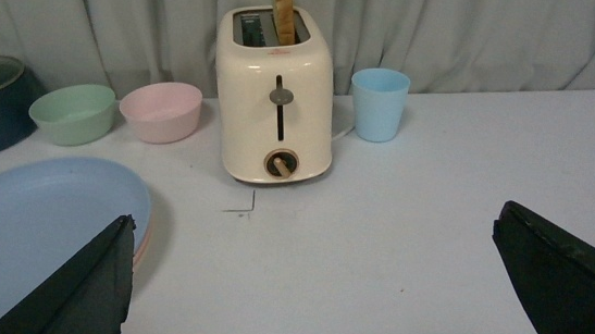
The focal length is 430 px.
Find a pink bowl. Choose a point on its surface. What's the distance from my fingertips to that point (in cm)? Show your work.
Where the fingertips would meet: at (296, 218), depth ≈ 10.0 cm
Pink bowl: at (161, 110), depth ≈ 67.1 cm
Forward = object depth − fingertip depth = 67.1 − 10.0 = 57.1 cm
Right of the fingertips ≈ -16.4 cm
Down from the fingertips ≈ -3.8 cm
Distance = √(forward² + right² + down²) = √(57.1² + (-16.4)² + (-3.8)²) = 59.5 cm
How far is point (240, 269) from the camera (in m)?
0.408
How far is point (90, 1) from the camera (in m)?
0.623
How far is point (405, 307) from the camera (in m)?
0.368
